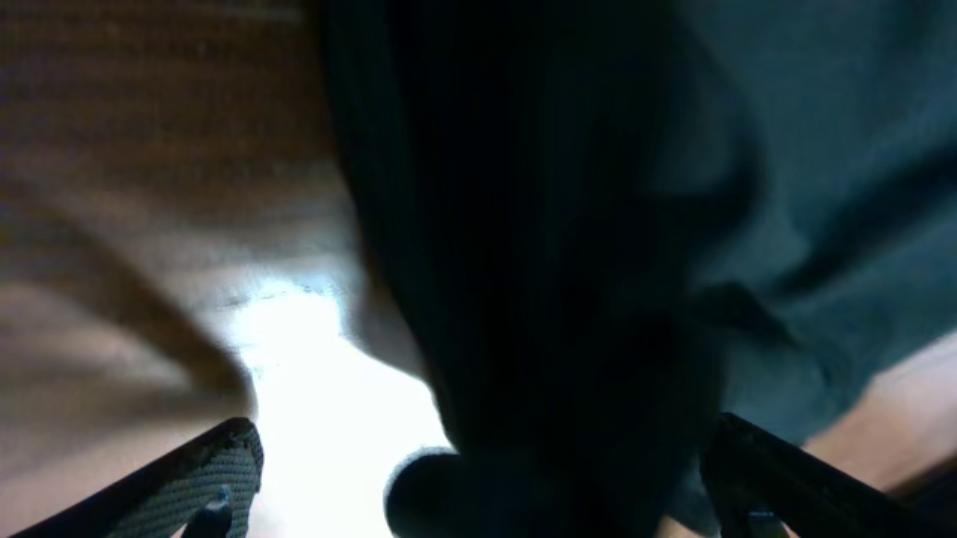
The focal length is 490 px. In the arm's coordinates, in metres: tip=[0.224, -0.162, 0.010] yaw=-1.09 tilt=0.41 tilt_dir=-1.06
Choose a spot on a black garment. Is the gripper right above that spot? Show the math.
Black garment: pixel (649, 171)
Spot straight below the gripper: (441, 379)
Error right in the image: about 0.053 m
Error up in the image: about 0.045 m
Image right, in the arm's axes = (cos(yaw), sin(yaw)) = (cos(-1.09), sin(-1.09)) = (0.462, -0.887)
Image up, in the arm's axes = (-sin(yaw), cos(yaw)) = (0.887, 0.462)
Move = error right * image right + error up * image up = 0.053 * (0.462, -0.887) + 0.045 * (0.887, 0.462) = (0.064, -0.026) m
Goal = tip + move = (0.224, -0.162) + (0.064, -0.026) = (0.288, -0.188) m
Length of the move = sqrt(0.064^2 + (-0.026)^2) = 0.069 m
Lined up (within 0.02 m)? 0.069 >= 0.02, so no
